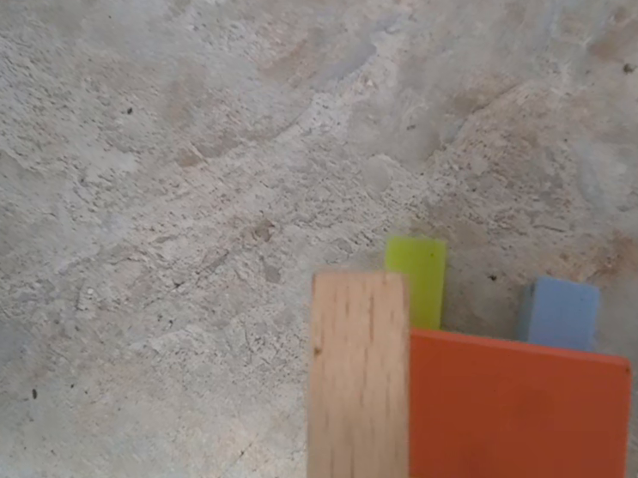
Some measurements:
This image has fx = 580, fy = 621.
Please determine how far apart the tan block at pixel (357,404) and the tower at pixel (519,422) are.

about 52 millimetres

I'd like to know which is nearer the camera: the point at (349,209) or the tan block at pixel (357,404).

the tan block at pixel (357,404)

in the picture how much farther away the point at (276,462) is than the tower at pixel (519,422)

about 56 millimetres

Distance of the point at (495,285) from the lens?

about 164 millimetres

From where this photo was taken, how far away is the point at (550,57)?

about 170 millimetres

